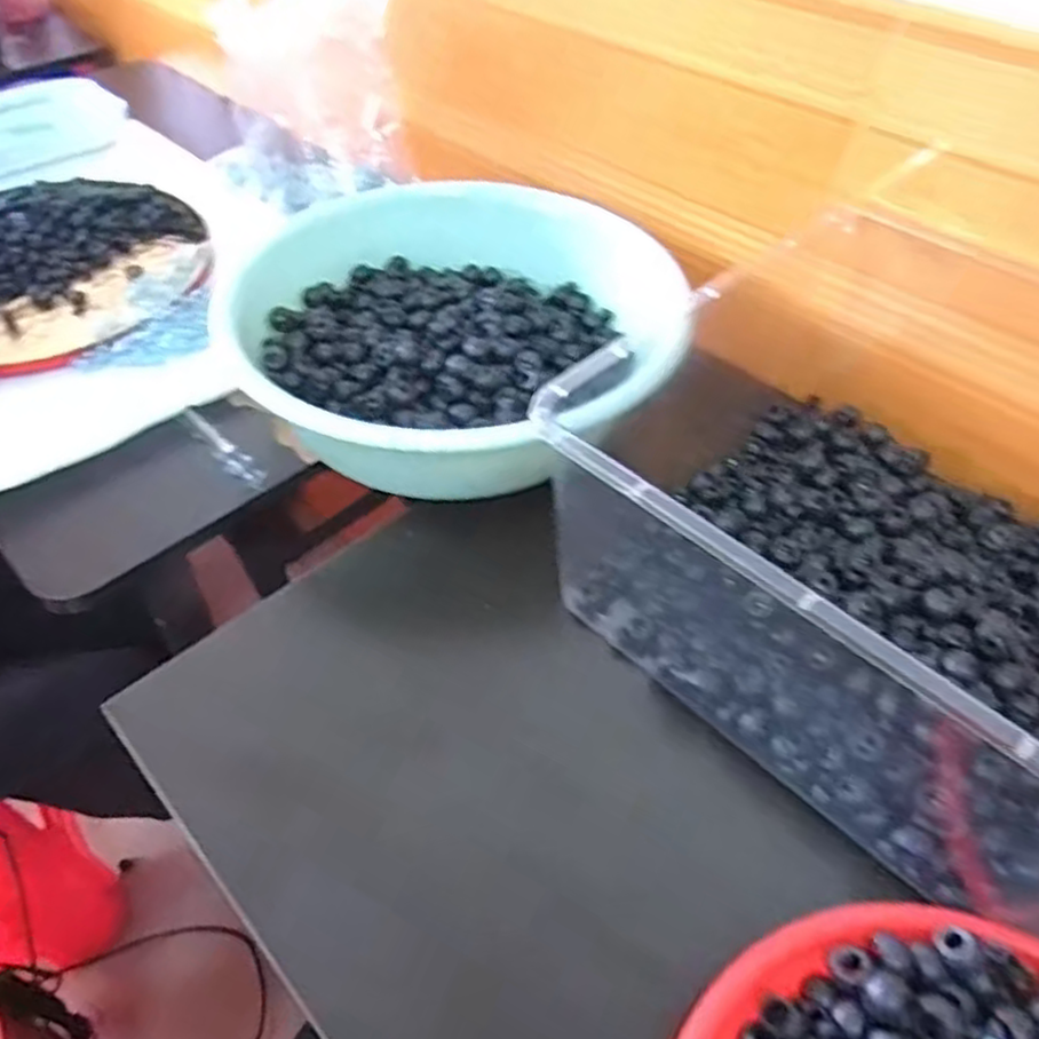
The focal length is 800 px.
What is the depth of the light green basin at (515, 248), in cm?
56.4
